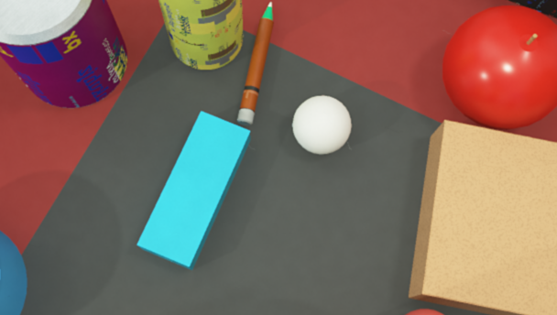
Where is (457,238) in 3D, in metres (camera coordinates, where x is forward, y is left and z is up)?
(0.407, -0.112, -0.051)

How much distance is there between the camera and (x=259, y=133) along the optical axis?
0.462 meters

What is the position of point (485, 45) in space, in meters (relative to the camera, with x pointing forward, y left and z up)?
(0.409, -0.131, 0.071)

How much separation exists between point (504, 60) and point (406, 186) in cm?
10.9

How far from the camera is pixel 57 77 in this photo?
40.5 centimetres

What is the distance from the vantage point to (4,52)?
37.7cm

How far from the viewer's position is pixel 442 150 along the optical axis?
42.2 centimetres

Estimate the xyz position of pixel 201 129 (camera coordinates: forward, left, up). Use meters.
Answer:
(0.438, 0.052, 0.019)

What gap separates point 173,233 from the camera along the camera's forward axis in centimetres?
41.8

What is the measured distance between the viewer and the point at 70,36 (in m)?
0.369

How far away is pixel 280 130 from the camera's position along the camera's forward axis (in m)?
0.463

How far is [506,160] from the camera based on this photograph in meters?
0.422

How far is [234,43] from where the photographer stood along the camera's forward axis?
1.479 ft
